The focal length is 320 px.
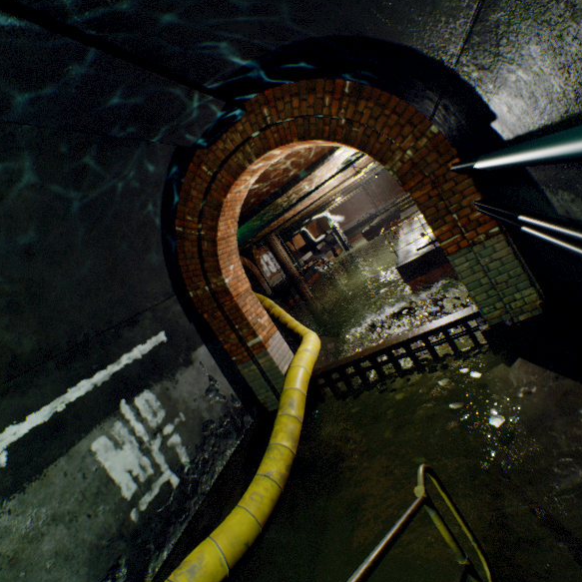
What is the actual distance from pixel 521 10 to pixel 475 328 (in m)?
4.37

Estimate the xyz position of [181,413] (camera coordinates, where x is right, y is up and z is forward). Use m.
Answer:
(-1.55, -1.72, 4.51)

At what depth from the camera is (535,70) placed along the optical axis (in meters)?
1.21

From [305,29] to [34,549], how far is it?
4.91m

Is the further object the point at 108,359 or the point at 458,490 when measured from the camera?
the point at 108,359

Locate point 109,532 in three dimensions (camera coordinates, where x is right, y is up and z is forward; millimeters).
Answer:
(-1847, -2443, 3260)

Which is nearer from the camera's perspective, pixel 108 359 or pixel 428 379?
pixel 108 359

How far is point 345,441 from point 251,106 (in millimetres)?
4703

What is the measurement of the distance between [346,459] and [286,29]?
4914mm

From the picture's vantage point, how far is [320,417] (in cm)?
553

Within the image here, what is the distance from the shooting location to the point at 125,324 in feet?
14.0

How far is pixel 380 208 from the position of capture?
122ft

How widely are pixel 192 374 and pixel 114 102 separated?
3705 mm

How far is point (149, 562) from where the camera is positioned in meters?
3.44

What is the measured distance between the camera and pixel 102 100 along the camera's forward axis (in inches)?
101

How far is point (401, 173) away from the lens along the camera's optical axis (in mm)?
4048

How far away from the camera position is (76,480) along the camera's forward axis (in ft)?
10.5

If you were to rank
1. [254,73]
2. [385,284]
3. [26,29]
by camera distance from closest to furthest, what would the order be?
[26,29] < [254,73] < [385,284]

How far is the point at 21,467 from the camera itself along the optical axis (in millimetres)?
2902

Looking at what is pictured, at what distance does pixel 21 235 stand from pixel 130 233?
4.55 ft

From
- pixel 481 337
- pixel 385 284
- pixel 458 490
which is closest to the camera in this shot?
pixel 458 490

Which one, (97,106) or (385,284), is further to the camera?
(385,284)

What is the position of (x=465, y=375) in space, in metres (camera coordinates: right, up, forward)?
(2.36, -1.14, 4.44)
